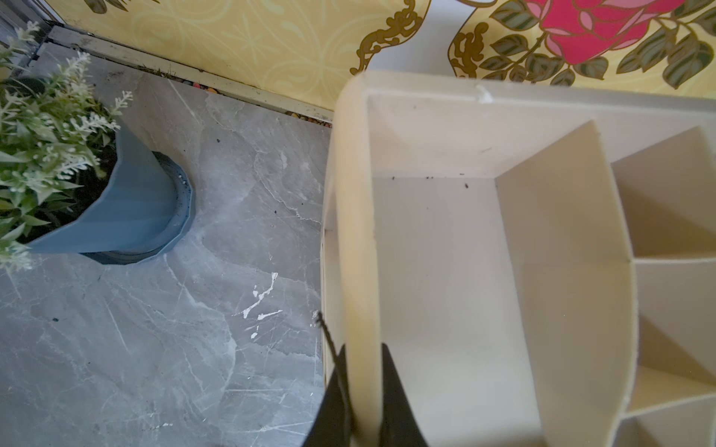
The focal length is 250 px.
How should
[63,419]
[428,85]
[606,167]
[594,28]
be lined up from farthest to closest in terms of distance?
[63,419] > [594,28] > [606,167] > [428,85]

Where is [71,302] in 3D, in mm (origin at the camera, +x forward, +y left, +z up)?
(279, 322, -89)

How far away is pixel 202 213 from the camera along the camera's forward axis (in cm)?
32.3

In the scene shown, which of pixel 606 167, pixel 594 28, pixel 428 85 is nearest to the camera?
pixel 428 85

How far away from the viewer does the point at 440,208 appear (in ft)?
0.566

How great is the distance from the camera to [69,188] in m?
0.175

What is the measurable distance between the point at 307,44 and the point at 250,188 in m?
0.186

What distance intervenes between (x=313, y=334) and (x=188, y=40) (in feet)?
1.310

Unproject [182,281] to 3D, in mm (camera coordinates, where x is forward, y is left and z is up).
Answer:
(302, 215, -73)

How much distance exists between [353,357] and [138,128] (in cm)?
41.9

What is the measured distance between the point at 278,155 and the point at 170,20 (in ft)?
0.642

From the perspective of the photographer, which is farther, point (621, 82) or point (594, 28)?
point (621, 82)

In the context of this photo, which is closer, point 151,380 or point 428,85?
point 428,85

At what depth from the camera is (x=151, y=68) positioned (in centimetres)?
35.6

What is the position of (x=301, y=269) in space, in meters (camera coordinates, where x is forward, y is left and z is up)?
(0.331, 0.077, -0.064)

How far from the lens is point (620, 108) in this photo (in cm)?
10.4

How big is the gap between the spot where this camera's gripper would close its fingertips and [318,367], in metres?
0.251

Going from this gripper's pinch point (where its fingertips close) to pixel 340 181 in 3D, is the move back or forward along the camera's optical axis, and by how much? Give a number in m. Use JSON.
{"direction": "back", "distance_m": 0.018}

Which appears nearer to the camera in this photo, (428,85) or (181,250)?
(428,85)

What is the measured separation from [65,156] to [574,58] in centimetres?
43.8

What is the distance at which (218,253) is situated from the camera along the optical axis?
31.7 cm

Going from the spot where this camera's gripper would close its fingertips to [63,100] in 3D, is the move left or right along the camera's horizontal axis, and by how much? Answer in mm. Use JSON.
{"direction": "left", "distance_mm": 208}

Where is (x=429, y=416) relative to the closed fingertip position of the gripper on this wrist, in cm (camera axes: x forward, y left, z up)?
(6.2, -4.4, -6.7)

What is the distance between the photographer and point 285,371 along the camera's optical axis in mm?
301

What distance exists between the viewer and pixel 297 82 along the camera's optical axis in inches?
14.44

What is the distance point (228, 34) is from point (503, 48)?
325mm

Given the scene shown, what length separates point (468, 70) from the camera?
11.67 inches
